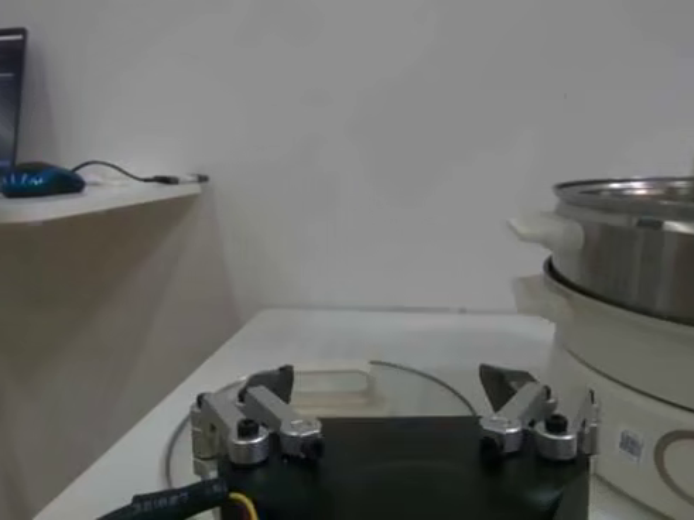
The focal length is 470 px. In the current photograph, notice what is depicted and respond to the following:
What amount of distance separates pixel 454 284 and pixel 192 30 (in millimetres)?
562

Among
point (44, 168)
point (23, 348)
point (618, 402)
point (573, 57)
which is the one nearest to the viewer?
point (618, 402)

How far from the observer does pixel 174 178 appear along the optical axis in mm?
715

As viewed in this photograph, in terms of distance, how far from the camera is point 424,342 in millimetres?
626

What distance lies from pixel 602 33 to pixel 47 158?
88.6cm

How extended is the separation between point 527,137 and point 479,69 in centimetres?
11.9

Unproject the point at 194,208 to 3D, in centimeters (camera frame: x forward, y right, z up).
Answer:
(77.4, -25.1, 8.5)

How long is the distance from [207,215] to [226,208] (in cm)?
3.7

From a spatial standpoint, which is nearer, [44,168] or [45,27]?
[44,168]

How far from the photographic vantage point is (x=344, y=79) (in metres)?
0.692

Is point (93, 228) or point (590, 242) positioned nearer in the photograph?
point (590, 242)

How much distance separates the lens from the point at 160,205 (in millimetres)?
782

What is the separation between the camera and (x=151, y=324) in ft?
2.728

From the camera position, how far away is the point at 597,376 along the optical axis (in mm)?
328

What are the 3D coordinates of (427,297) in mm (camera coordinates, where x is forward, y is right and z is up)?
(739, 129, -60)

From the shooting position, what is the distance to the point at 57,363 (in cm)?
88.2

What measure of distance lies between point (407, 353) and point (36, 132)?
2.355 feet

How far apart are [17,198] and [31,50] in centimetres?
40.8

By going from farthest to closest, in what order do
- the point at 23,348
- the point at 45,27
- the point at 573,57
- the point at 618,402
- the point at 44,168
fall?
the point at 23,348, the point at 45,27, the point at 573,57, the point at 44,168, the point at 618,402

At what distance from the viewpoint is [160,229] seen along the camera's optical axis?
0.792m

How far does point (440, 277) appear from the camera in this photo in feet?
2.392

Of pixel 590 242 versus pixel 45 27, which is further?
pixel 45 27

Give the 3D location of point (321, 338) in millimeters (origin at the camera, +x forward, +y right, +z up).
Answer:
(655, -35, -110)
